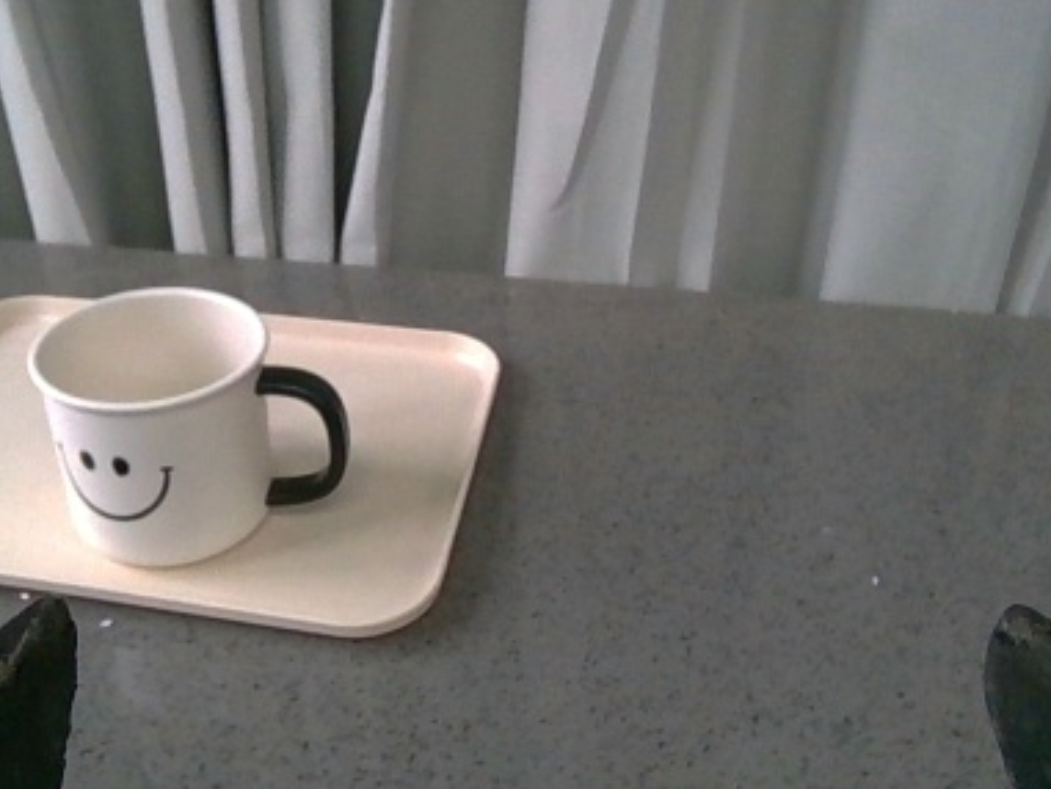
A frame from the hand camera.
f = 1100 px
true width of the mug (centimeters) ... 11.0
